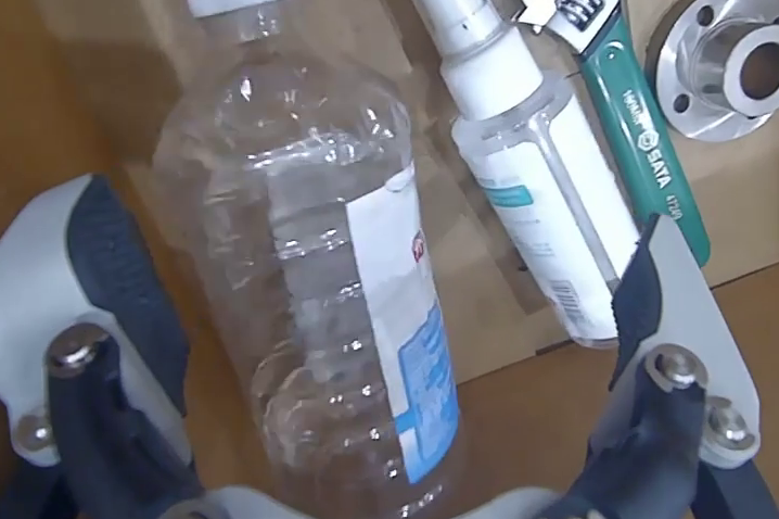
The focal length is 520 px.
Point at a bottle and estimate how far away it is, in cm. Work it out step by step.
Position in the image: (523, 135)
Edges: (475, 177), (583, 114)
Size in the image = sqrt((583 - 475)**2 + (177 - 114)**2) = 125 px
Physical size ~ 3.9 cm
Depth = focal length * physical size / size in the image = 520 * 3.9 / 125 = 16.2 cm
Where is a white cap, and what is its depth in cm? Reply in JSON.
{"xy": [489, 71], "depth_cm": 15.4}
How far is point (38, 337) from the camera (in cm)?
8.5
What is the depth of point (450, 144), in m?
0.188
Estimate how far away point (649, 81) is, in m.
0.182
